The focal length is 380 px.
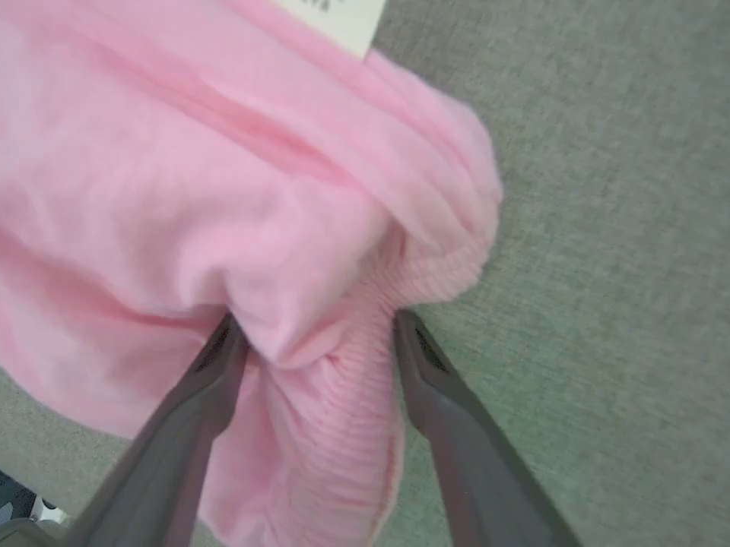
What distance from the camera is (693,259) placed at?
100 mm

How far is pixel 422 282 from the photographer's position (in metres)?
0.10

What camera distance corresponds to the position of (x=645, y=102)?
99 millimetres

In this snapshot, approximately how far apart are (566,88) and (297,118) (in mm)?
68

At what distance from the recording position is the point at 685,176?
9.9 centimetres

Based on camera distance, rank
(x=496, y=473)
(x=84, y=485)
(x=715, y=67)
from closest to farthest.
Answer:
(x=496, y=473) < (x=715, y=67) < (x=84, y=485)

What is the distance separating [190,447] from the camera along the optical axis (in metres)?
0.06

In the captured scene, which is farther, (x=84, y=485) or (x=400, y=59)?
(x=84, y=485)

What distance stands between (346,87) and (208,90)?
0.04 m

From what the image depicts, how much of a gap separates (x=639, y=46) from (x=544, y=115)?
1.14 inches

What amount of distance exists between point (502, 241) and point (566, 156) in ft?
0.09

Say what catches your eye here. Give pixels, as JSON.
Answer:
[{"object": "bunched ribbed hem", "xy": [330, 426]}]

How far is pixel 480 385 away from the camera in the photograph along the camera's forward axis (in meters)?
0.11

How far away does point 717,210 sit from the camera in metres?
0.10

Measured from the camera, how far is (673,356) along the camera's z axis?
102 mm

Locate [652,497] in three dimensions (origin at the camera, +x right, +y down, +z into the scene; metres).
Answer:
(0.077, 0.060, 0.106)

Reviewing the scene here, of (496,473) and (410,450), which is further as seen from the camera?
(410,450)

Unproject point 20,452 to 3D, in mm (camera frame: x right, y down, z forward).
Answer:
(-136, 71, 130)
